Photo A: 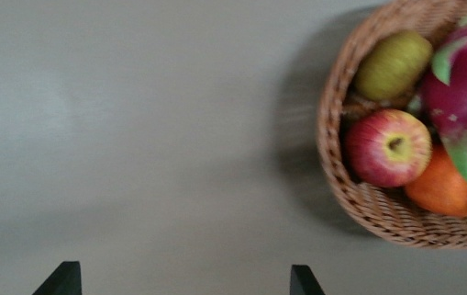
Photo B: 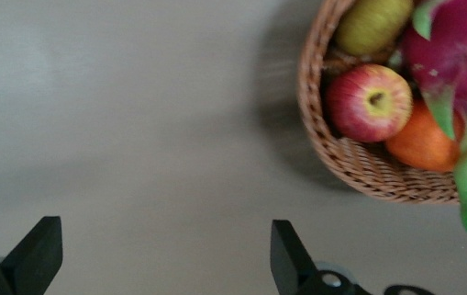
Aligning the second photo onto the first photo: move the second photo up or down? down
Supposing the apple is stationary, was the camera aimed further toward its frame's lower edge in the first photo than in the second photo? no
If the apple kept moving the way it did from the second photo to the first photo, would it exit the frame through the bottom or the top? the bottom
